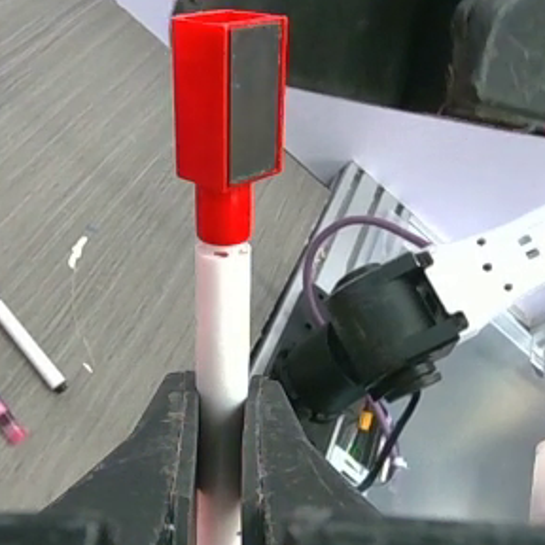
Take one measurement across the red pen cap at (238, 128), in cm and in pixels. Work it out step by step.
Real size ~ 1.6 cm
Edge pixels: (175, 128), (282, 128)
Apparent size = 282 - 175 = 107 px
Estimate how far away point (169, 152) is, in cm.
64.7
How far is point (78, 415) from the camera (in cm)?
47.1
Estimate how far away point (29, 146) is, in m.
0.56
